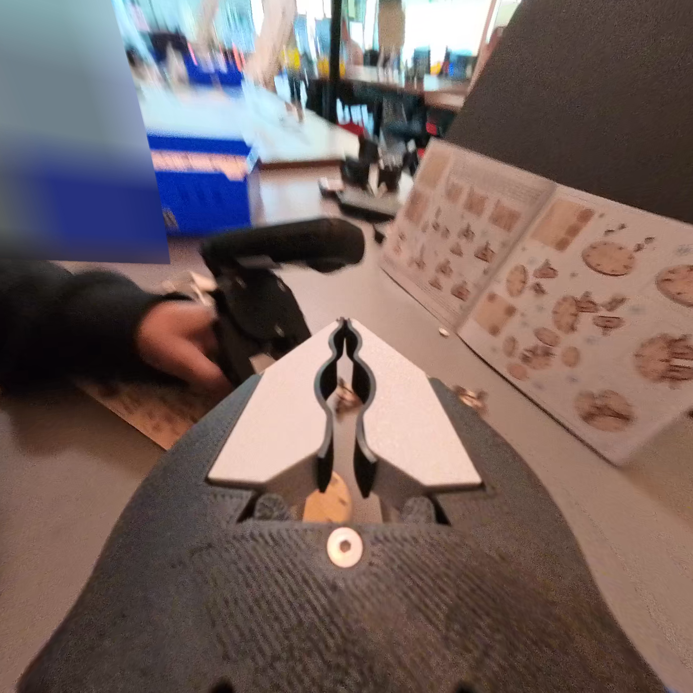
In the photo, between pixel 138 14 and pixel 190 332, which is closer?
pixel 190 332

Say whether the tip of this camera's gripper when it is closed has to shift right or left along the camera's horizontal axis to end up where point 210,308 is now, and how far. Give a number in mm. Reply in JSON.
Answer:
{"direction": "left", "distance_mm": 110}

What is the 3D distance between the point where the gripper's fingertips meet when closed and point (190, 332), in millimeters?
144

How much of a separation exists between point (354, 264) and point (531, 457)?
219 millimetres

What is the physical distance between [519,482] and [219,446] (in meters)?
0.070

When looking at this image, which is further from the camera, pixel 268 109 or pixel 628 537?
pixel 268 109

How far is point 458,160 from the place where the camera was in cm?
33.4

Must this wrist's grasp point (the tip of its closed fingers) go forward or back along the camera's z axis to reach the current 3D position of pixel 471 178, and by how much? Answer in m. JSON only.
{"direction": "forward", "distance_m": 0.170}

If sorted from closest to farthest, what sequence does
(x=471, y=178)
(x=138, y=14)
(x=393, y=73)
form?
(x=471, y=178) → (x=393, y=73) → (x=138, y=14)

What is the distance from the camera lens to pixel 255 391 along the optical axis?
88mm

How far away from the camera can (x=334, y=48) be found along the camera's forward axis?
4.199 feet

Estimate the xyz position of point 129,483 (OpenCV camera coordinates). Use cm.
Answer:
(-16.0, 10.1, 21.4)

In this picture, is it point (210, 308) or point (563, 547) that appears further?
point (210, 308)

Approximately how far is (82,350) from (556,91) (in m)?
0.495

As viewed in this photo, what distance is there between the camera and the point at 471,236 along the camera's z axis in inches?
12.89

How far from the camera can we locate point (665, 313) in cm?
21.2

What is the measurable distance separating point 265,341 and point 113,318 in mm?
126

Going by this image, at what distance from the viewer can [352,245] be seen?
0.176m

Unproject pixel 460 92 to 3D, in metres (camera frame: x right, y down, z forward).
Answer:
(0.768, -1.714, 1.960)

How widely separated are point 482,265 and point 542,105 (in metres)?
0.164

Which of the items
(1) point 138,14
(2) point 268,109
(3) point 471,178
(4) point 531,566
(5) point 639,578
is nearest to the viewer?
(4) point 531,566

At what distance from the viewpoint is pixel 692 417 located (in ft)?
0.936

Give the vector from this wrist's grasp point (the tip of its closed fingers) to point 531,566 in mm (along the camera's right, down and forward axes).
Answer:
(32, 53, -102)

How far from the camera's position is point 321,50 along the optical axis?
3666 mm

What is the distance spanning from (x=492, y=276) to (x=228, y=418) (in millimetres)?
314

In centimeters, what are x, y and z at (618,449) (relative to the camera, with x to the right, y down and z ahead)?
(22.4, 8.5, 23.9)

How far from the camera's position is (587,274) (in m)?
0.246
